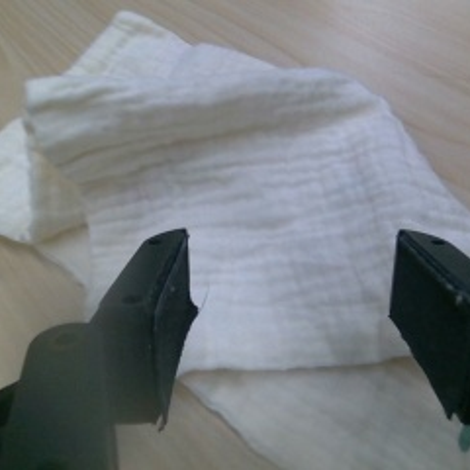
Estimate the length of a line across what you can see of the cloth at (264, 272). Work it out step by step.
True span ≈ 13.9 cm
Edges: (183, 377), (391, 112)
Span in pixels = √((391 - 183)² + (377 - 112)²) = 337 px
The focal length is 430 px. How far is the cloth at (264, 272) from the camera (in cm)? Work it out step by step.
Depth = focal length × true span / span in pixels = 430 × 13.9 / 337 = 17.7 cm
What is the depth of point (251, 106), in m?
0.171
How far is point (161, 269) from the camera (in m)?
0.082
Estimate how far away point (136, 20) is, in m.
0.266
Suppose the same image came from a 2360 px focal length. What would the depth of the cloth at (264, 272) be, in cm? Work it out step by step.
Depth = focal length × true span / span in pixels = 2360 × 13.9 / 337 = 97.3 cm
